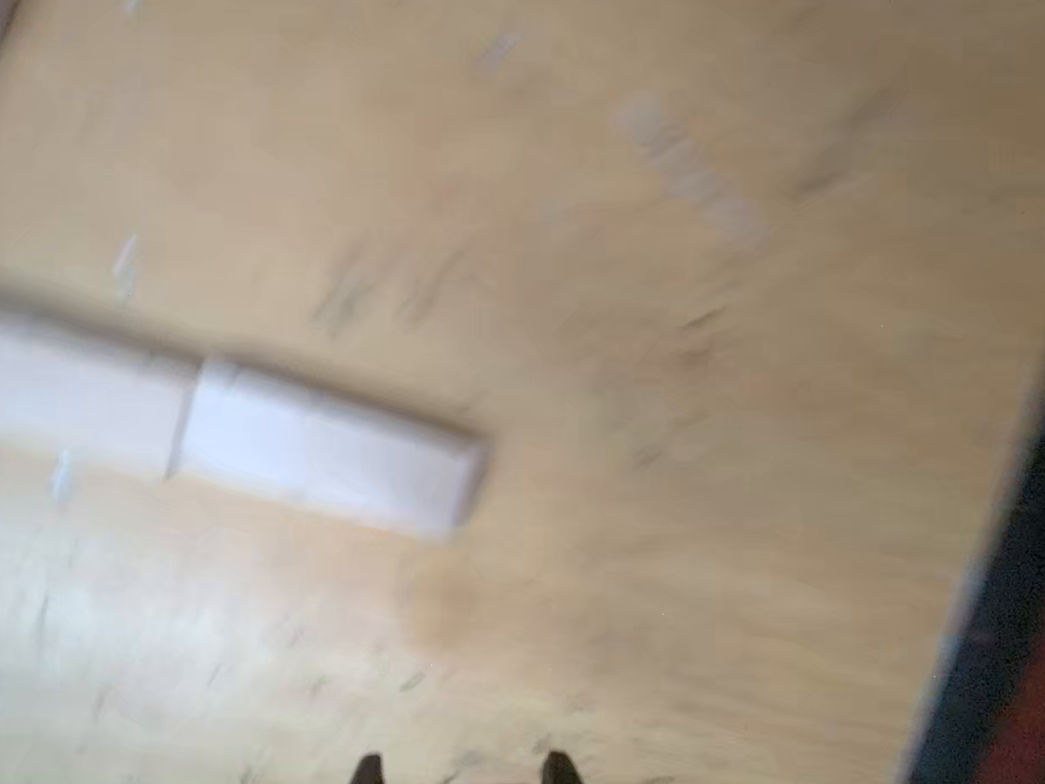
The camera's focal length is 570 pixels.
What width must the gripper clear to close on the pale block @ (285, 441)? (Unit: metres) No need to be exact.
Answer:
About 0.03 m across.
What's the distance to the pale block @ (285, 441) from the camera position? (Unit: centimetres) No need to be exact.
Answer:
It's roughly 18 cm from the lens.
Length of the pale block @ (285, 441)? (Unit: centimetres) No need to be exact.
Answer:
Around 9 cm long.
